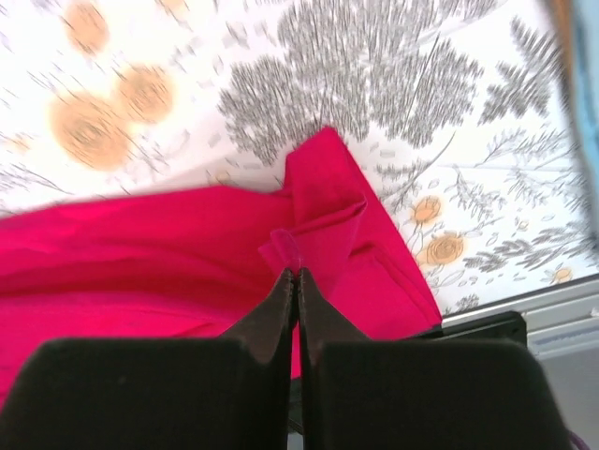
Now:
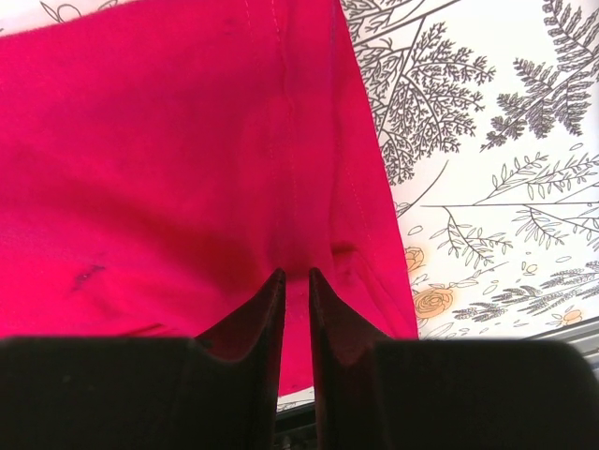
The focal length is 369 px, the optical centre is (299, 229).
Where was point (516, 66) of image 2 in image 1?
[497, 67]
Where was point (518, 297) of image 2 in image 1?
[514, 251]
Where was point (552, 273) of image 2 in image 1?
[540, 230]
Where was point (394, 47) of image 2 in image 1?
[419, 55]
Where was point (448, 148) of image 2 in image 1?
[455, 123]
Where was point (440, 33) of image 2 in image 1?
[448, 46]
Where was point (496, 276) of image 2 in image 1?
[495, 229]
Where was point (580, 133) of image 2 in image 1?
[546, 116]
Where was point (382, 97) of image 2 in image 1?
[411, 87]
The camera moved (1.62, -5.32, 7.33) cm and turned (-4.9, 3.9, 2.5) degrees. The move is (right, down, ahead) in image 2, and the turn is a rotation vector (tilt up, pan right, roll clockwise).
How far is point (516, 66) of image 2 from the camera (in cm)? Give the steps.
In image 1: (497, 67)
Lens distortion: small
With the camera's turn undone = (497, 67) rotated by (4.9, -3.9, -2.5) degrees = (465, 26)
Parallax in x = 465 - 516 = -51 px
Pixels from centre = 465 - 299 = 166 px
Depth = (focal length · move right - pixels from centre · move ahead) / parallax = (369 · 1.62 - 166 · 7.33) / (-51) = (597.78 - 1216.78) / (-51) = -619 / (-51) = 12.1 cm
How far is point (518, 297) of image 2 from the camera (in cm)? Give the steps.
In image 1: (514, 251)
Lens distortion: small
With the camera's turn undone = (514, 251) rotated by (4.9, -3.9, -2.5) degrees = (482, 211)
Parallax in y = 211 - 297 = -86 px
Pixels from centre = 211 - 229 = -18 px
Depth = (focal length · move down - pixels from centre · move ahead) / parallax = (369 · (-5.32) - (-18) · 7.33) / (-86) = (-1963.08 - (-131.94)) / (-86) = -1831.14 / (-86) = 21.3 cm
